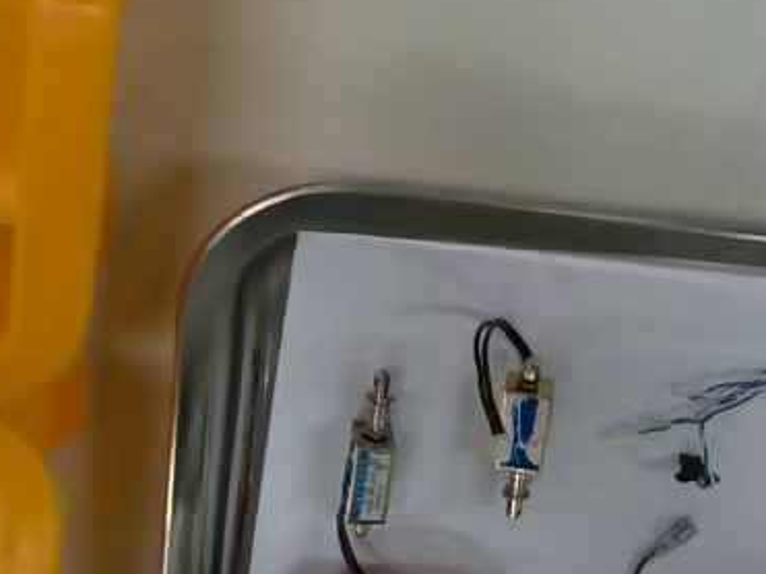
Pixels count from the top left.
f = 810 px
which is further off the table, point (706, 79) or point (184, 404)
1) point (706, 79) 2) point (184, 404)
2)
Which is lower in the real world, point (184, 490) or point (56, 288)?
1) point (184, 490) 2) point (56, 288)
1)
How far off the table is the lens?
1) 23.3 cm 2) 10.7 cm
1)
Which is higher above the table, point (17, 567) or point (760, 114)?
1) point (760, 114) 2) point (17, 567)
2)
